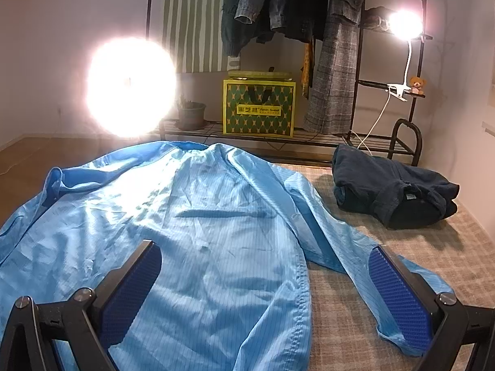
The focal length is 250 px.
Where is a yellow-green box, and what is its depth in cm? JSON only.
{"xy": [259, 109], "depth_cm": 115.9}
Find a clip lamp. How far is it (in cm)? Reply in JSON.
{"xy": [405, 23], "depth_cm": 76.7}
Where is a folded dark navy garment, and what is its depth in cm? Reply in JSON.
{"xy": [395, 193], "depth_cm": 50.0}
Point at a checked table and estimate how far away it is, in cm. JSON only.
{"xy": [444, 241], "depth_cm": 43.0}
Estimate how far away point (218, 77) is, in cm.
126.8
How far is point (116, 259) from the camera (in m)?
0.356
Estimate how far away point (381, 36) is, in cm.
127.9
